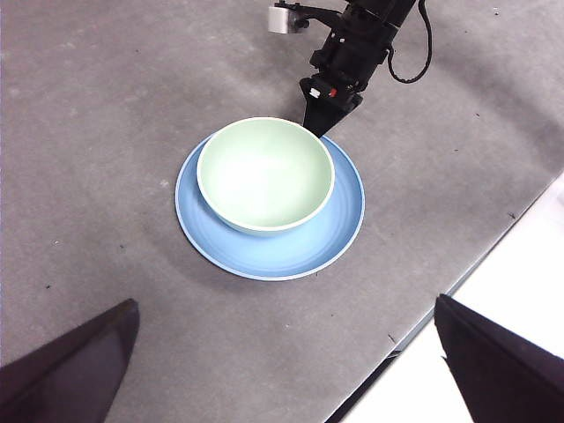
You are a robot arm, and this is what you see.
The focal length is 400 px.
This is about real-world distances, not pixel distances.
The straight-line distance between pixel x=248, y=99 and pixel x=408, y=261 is 28.7cm.
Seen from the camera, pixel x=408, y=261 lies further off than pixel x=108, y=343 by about 32.0cm.
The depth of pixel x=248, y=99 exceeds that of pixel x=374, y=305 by 12.8cm.
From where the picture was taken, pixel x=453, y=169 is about 49.5cm away.
